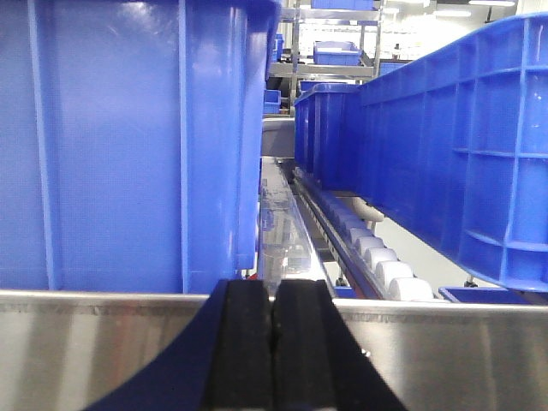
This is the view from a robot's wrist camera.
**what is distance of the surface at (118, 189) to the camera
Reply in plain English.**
I'd estimate 21.0 cm.

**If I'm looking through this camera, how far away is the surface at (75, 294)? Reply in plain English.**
Roughly 19.5 cm from the viewpoint.

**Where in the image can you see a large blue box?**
(129, 145)

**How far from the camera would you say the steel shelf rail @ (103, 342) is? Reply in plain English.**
Maybe 21.8 cm.

